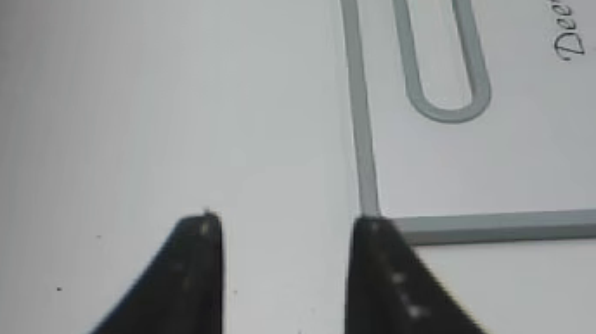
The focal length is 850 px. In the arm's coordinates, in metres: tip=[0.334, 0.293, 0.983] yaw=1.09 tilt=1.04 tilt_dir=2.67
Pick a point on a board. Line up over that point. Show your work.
Board: at (525, 135)
Going straight down, the gripper lands: below the picture
Offset right in the picture ≈ 0.111 m
Offset up in the picture ≈ 0.171 m
Picture right, in the arm's axes = (cos(yaw), sin(yaw)) = (cos(1.09), sin(1.09)) = (0.462, 0.887)
Picture up, in the arm's axes = (-sin(yaw), cos(yaw)) = (-0.887, 0.462)
Move = offset right × picture right + offset up × picture up = 0.111 × (0.462, 0.887) + 0.171 × (-0.887, 0.462) = (-0.100, 0.177) m
New position = tip + move = (0.334, 0.293) + (-0.100, 0.177) = (0.234, 0.470) m
Length of the move = √((-0.100)² + 0.177²) = 0.203 m
Lined up before moving (within 0.02 m)? 0.203 ≥ 0.02, so no
